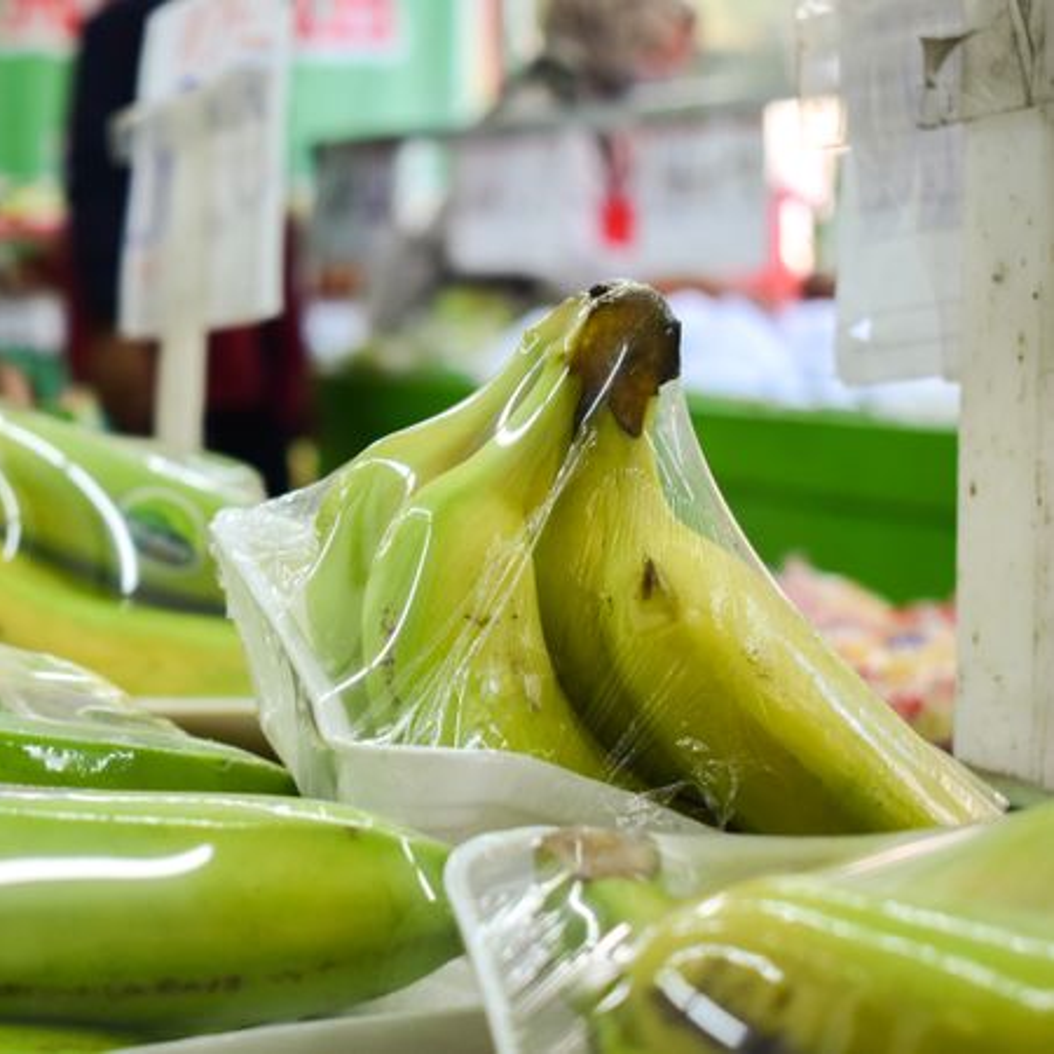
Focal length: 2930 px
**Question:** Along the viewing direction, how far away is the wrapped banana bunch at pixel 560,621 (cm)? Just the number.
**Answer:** 67.0

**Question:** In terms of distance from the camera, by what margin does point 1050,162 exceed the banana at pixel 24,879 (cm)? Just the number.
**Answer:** 12.8

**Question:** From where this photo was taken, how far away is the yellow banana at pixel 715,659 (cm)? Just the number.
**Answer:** 63.7

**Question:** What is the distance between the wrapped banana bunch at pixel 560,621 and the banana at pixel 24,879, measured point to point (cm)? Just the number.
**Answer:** 15.7

